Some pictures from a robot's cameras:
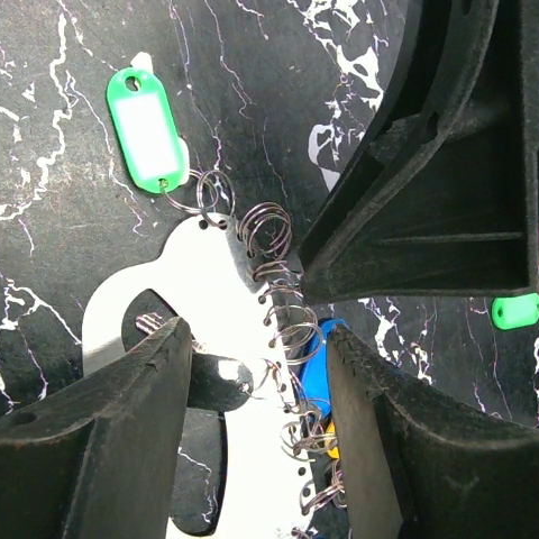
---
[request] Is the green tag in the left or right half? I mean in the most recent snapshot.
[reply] Left
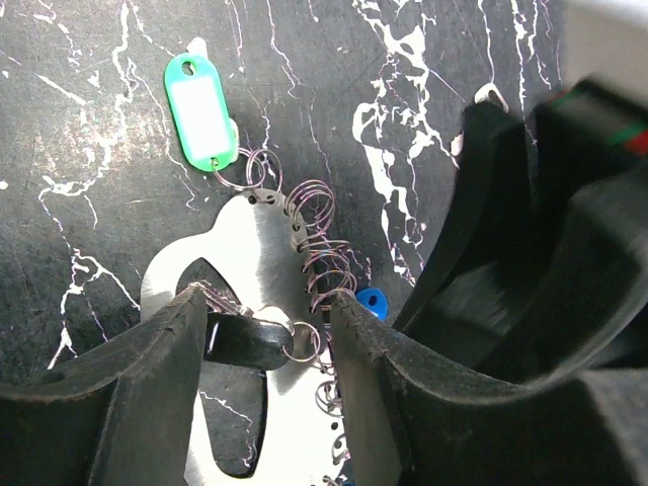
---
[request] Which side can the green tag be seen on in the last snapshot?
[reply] Left
